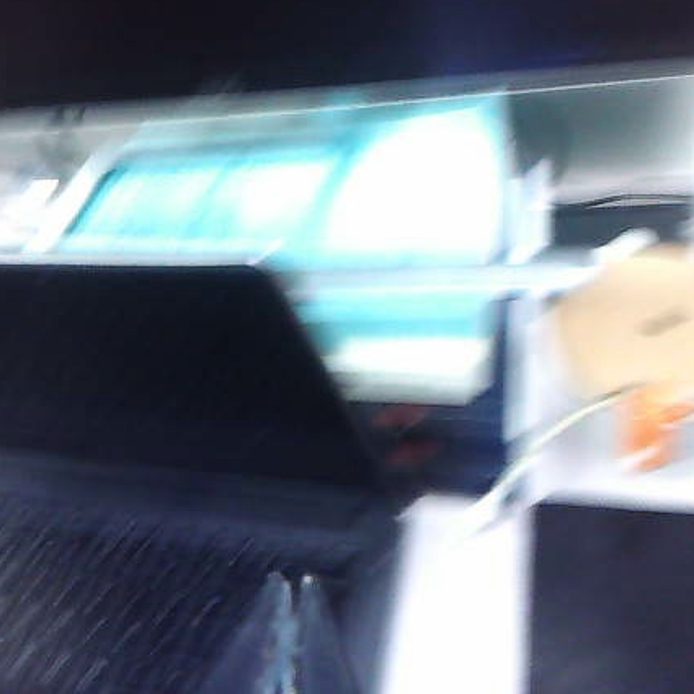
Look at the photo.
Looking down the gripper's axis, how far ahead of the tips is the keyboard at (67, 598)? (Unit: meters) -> About 0.17 meters.
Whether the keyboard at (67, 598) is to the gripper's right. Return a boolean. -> False
